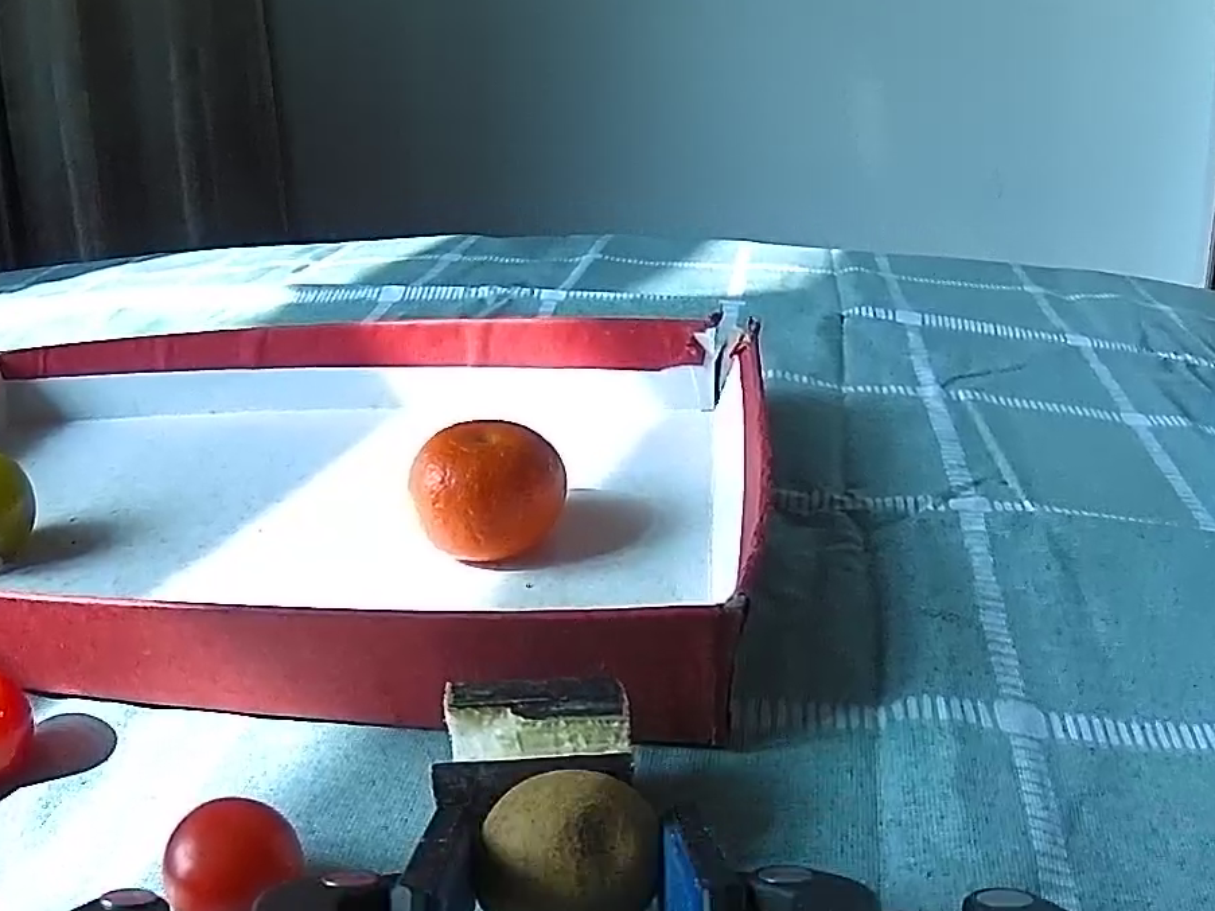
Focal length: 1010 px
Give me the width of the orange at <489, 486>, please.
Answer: 4.2 centimeters
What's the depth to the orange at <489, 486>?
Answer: 26.5 centimeters
